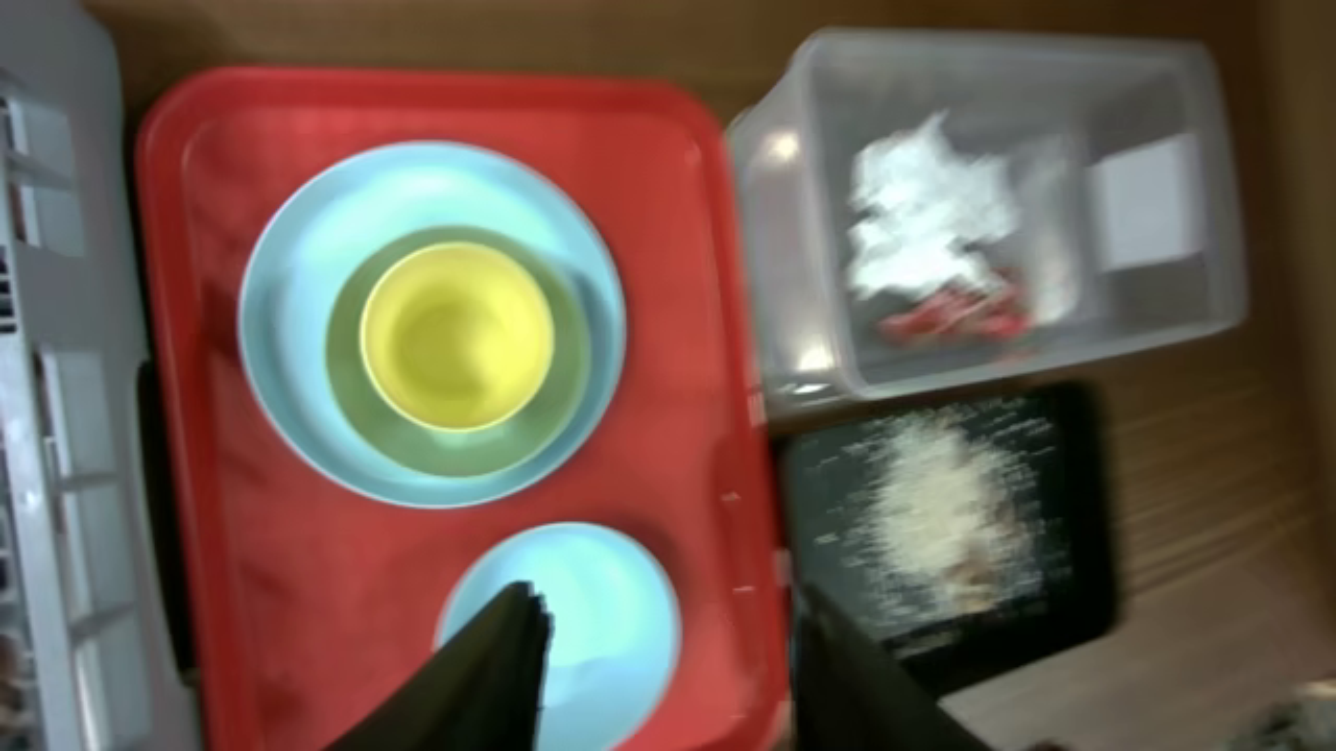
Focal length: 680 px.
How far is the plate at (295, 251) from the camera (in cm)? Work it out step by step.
True size: about 18.5 cm
Edge pixels: (239, 325), (625, 325)
Apparent size = 625 - 239 = 386 px
Depth = focal length * true size / apparent size = 680 * 18.5 / 386 = 32.6 cm
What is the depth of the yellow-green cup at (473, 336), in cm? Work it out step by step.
True size: about 8.1 cm
Edge pixels: (362, 336), (552, 336)
Apparent size = 552 - 362 = 190 px
Depth = focal length * true size / apparent size = 680 * 8.1 / 190 = 29.0 cm
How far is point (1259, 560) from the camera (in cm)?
58.8
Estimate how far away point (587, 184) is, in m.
0.386
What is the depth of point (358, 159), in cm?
32.7
